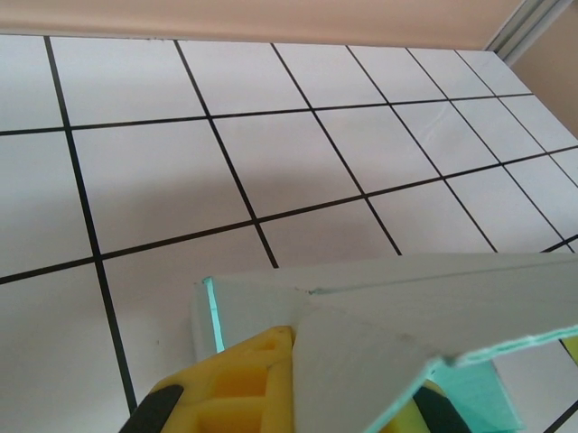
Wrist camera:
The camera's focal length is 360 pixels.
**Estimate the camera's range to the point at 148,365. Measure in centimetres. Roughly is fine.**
~18 cm

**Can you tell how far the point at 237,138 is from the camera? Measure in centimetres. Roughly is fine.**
~28 cm

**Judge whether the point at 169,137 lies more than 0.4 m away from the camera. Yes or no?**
no

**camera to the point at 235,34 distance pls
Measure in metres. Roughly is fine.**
~0.36 m

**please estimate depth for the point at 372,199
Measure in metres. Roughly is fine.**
~0.30 m

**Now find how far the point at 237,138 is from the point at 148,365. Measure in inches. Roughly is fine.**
~7 in

